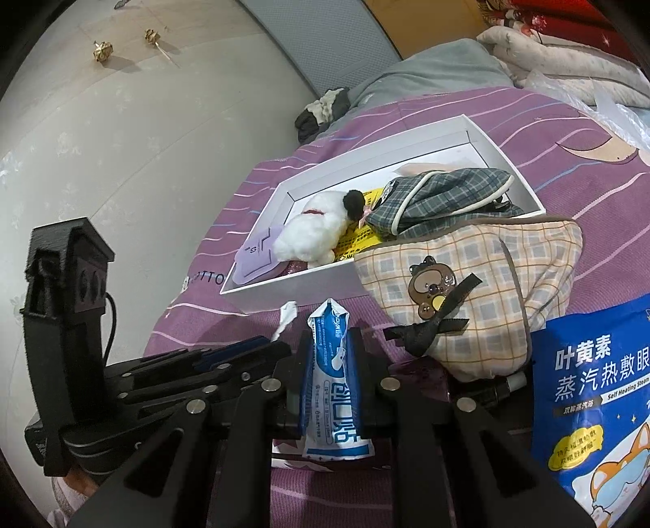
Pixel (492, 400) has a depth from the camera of 8 cm.
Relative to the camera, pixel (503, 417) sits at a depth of 8 cm.
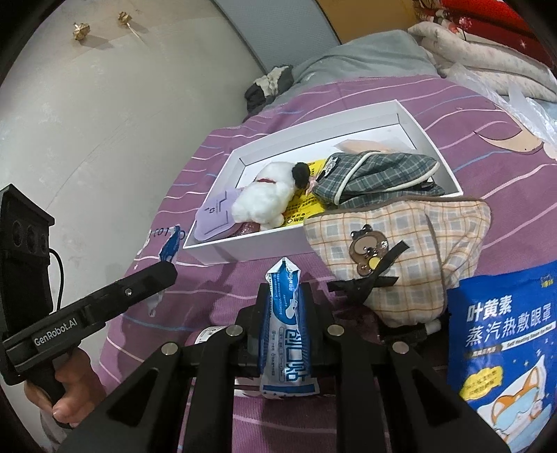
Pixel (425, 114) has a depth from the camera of 20 cm.
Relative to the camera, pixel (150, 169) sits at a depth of 45 cm.
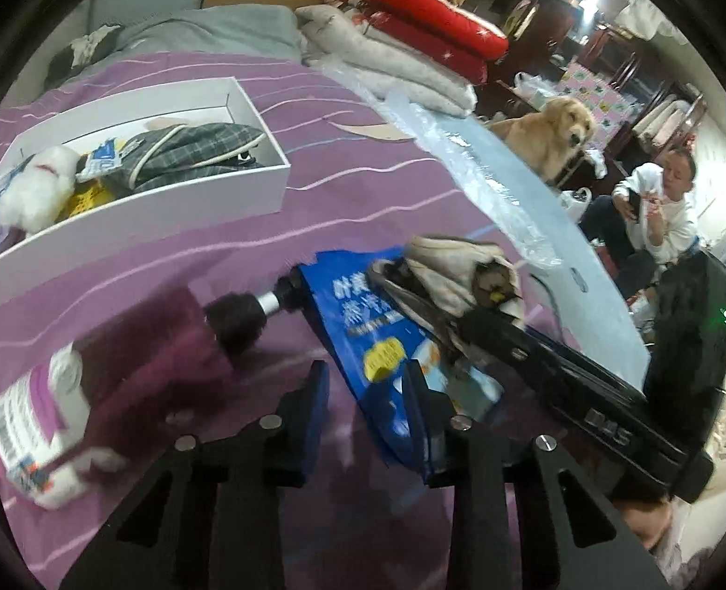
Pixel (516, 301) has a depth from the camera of 14 cm.
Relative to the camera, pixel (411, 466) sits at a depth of 11 cm.
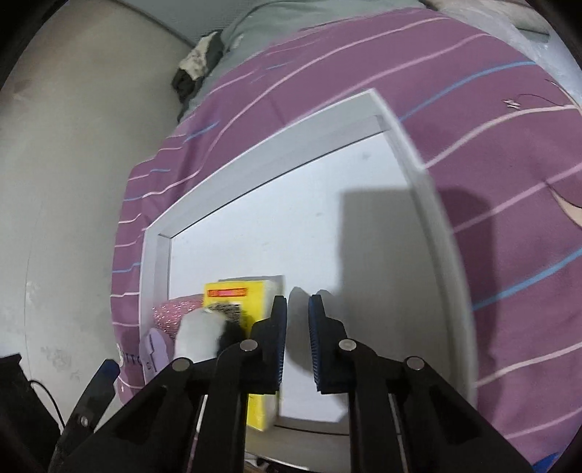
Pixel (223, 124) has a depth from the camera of 19 cm.
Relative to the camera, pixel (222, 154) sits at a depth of 19 cm.
